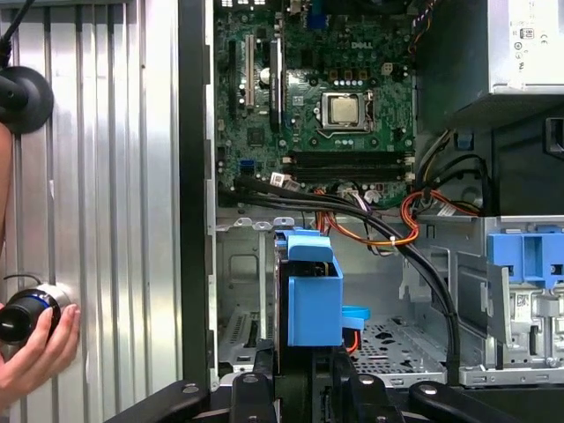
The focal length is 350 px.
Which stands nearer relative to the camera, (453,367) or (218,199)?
(453,367)

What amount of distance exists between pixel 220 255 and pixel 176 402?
0.345m

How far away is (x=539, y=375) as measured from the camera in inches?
11.38

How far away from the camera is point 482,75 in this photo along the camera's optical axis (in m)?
0.300

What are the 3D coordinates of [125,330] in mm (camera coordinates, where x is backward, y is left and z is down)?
(-440, 200, 146)

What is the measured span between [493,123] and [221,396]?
41.2 cm

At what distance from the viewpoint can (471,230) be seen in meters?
0.310

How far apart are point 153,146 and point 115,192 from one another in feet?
0.249

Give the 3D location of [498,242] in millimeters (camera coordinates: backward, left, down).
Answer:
(-279, -175, 22)

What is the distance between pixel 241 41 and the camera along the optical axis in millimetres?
424

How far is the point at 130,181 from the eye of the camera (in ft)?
1.443

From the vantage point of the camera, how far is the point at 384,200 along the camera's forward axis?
43.1 cm

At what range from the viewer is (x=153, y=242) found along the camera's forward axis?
1.445 feet

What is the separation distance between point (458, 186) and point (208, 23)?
1.151ft

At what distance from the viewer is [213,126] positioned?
0.280 meters

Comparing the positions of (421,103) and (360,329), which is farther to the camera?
(421,103)

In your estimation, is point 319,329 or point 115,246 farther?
point 115,246

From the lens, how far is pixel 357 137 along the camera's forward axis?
430 millimetres

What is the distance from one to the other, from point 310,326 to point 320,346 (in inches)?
0.48

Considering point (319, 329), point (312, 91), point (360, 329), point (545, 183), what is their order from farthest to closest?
point (312, 91) > point (545, 183) > point (360, 329) > point (319, 329)

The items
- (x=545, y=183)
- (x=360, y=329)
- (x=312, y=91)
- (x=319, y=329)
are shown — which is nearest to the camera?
(x=319, y=329)

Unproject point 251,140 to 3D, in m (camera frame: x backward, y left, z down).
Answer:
(-0.424, 0.038, -0.092)

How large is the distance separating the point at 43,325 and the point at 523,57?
0.555 meters
